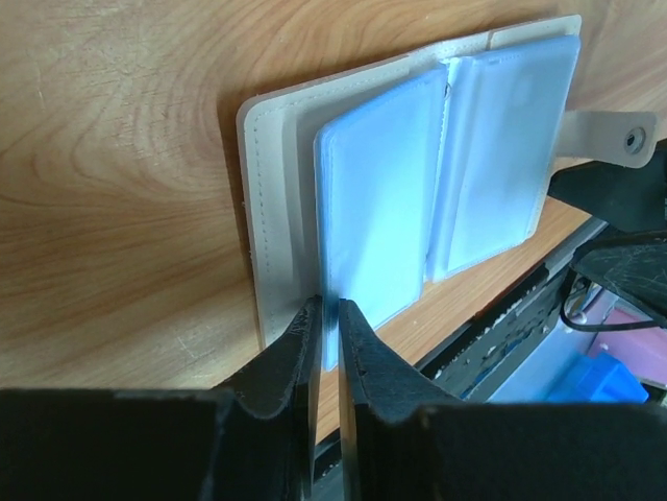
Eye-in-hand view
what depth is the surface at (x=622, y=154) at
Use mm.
185 millimetres

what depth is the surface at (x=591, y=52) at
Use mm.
232 millimetres

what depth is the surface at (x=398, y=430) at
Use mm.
41 millimetres

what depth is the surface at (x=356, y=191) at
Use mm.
135 millimetres

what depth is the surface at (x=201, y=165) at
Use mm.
106 millimetres

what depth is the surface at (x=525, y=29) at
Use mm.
168 millimetres

